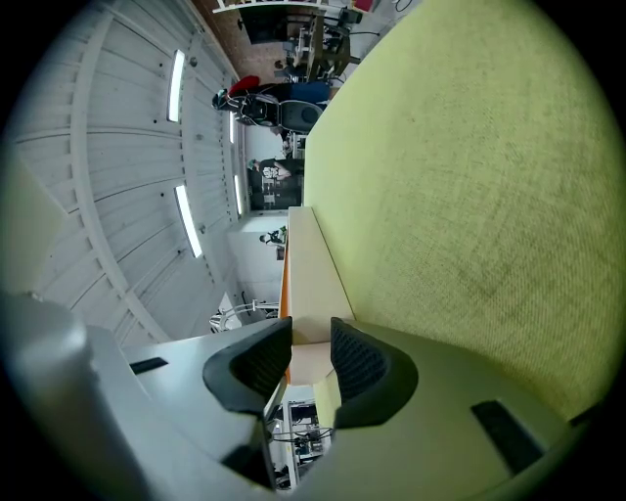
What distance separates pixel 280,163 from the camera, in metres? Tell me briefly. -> 2.50 meters or so.
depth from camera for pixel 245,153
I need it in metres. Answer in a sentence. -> It's roughly 4.59 meters from the lens.
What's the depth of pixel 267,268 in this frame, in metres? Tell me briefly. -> Roughly 4.95 meters from the viewpoint.
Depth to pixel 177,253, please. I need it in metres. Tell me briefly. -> Roughly 2.14 meters from the viewpoint.
